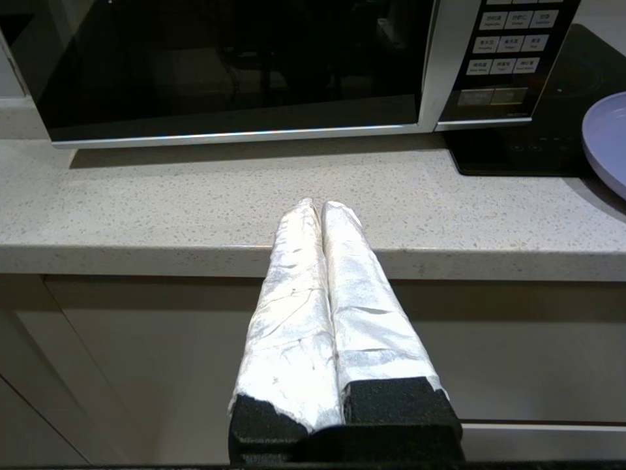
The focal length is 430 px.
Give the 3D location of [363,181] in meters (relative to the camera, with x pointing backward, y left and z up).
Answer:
(-0.404, -0.047, 0.050)

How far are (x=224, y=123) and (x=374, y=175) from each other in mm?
153

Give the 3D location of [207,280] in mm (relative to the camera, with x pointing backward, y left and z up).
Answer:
(-380, 96, -41)

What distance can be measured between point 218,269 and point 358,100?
8.03 inches

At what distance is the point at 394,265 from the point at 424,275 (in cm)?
2.8

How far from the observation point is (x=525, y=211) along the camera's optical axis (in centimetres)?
38.6

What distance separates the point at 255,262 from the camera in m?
0.357

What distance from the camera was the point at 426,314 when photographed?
1.401 feet

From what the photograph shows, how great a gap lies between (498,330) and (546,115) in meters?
0.240

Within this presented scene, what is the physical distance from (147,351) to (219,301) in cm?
14.1

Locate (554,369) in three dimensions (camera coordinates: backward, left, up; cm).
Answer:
(-50.0, -27.2, -15.2)

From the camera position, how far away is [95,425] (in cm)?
64.9

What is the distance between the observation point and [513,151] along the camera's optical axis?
1.445ft

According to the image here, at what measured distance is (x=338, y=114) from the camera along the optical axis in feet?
1.358

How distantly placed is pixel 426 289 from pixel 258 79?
9.66 inches

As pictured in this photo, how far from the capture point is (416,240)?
355 millimetres

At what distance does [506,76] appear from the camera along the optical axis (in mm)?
401

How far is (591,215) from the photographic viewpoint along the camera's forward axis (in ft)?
1.267
